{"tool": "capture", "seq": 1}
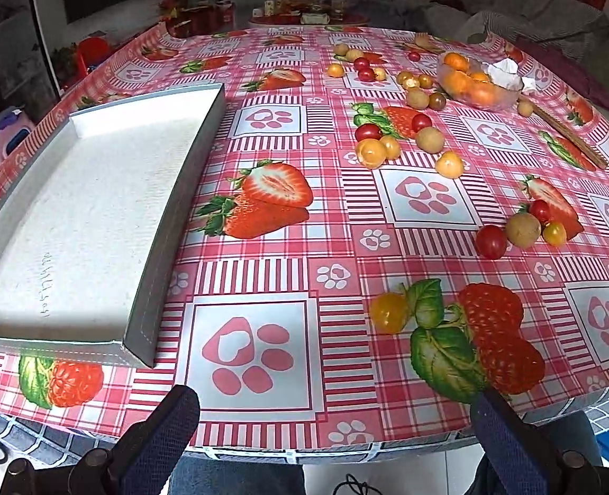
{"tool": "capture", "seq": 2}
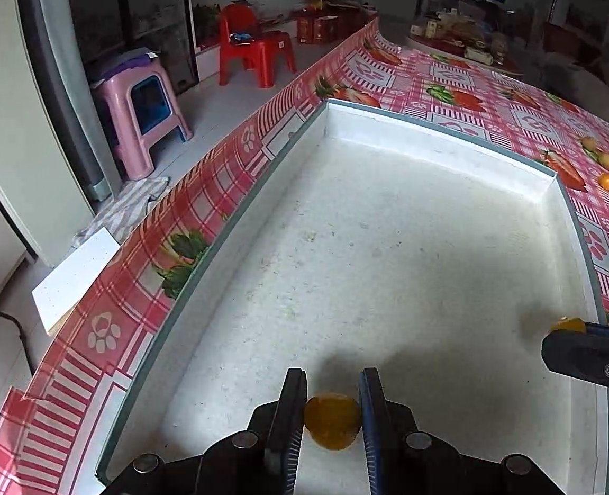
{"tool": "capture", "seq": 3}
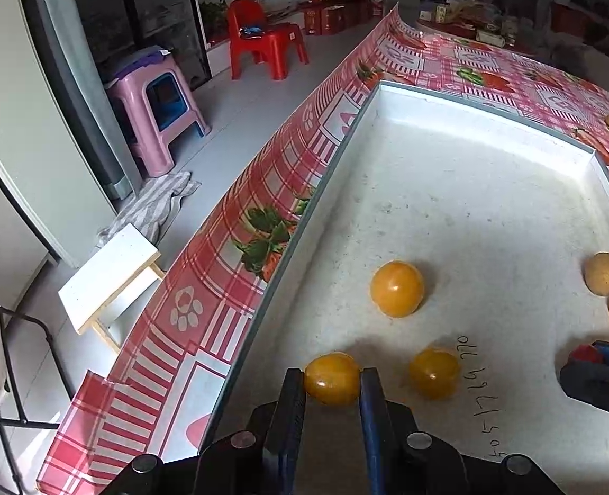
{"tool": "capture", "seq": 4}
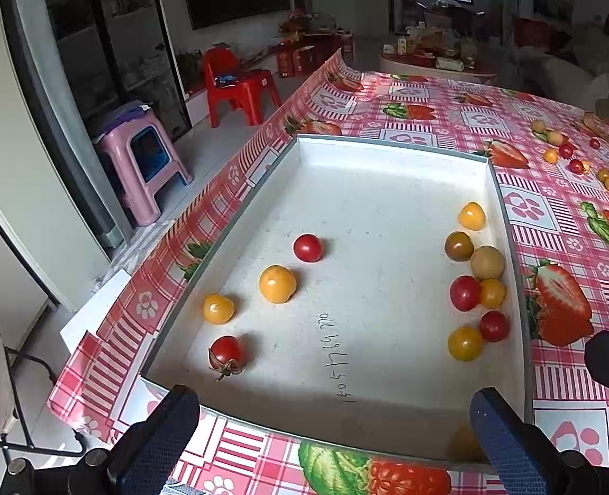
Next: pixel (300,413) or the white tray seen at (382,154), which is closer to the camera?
It looks like pixel (300,413) is nearer.
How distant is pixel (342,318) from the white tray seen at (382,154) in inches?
7.8 in
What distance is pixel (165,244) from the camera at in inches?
The camera is 8.5 in from pixel (165,244).
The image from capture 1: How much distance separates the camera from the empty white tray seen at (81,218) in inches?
Roughly 8.9 in.
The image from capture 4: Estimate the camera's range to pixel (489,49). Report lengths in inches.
Somewhere near 132.8 in.
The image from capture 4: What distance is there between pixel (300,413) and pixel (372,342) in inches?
Around 2.4 in.
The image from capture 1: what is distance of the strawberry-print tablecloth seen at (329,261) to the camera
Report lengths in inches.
The camera is 7.7 in from the strawberry-print tablecloth seen at (329,261).
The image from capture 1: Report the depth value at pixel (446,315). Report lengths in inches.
Pixel (446,315) sits about 6.7 in away.
